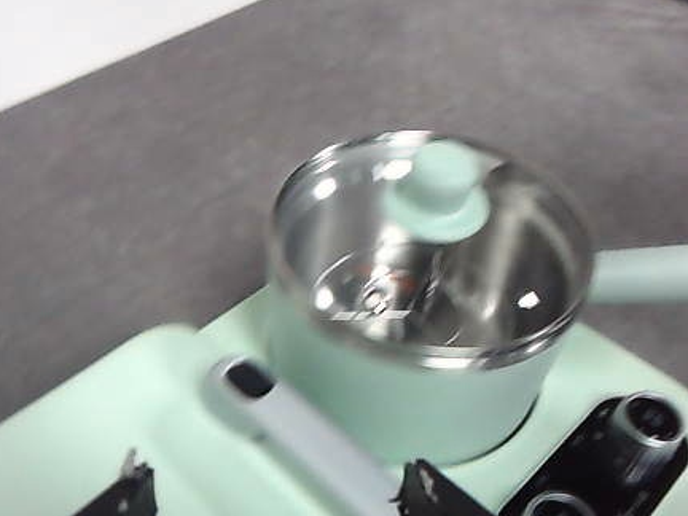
After going 14 centimetres forward, am I still short of the lid?

yep

If I wanted my jaws lined up with the lid, how far would I slide sideways?

right: 10.3 centimetres

